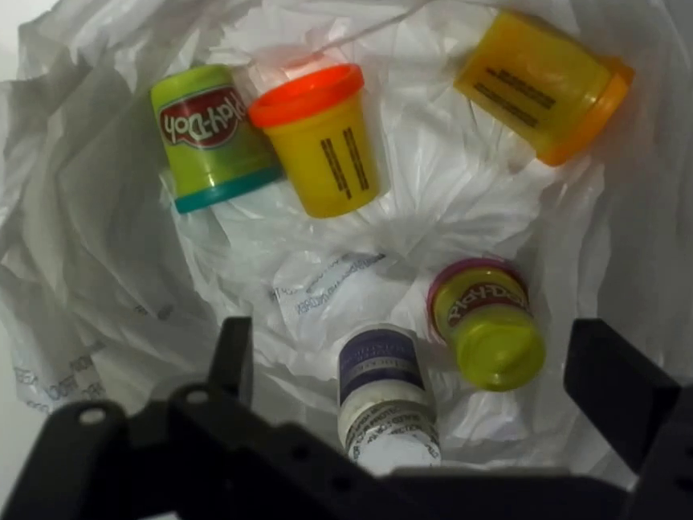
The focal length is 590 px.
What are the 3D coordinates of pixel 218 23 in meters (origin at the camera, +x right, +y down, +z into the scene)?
(-0.055, -0.101, 0.248)

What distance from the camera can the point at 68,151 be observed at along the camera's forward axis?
220mm

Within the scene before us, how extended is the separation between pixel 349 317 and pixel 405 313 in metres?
0.029

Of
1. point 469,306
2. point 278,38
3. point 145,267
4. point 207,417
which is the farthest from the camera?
point 145,267

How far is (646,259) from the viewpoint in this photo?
0.895ft

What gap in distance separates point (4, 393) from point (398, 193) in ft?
0.853

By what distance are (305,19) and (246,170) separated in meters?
0.068

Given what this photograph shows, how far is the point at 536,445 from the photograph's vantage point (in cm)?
28.3

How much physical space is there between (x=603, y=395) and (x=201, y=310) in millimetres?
211

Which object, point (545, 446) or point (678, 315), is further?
point (545, 446)

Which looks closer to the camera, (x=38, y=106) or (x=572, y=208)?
(x=38, y=106)

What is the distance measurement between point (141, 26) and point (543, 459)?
0.254 meters

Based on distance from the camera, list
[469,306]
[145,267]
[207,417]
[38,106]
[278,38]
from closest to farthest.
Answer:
[207,417] < [38,106] < [278,38] < [469,306] < [145,267]

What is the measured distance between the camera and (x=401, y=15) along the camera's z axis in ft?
0.833

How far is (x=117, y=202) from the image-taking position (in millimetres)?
279

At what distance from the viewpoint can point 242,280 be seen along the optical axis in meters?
0.301

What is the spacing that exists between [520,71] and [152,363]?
20.8 centimetres

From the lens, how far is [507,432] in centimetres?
30.3

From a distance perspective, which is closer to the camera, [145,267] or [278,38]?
[278,38]

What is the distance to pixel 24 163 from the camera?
7.46 inches

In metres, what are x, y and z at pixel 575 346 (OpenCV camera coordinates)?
(0.060, 0.023, 0.161)

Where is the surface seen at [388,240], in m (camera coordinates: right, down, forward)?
(0.020, -0.010, 0.293)

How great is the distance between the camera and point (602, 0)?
214 millimetres
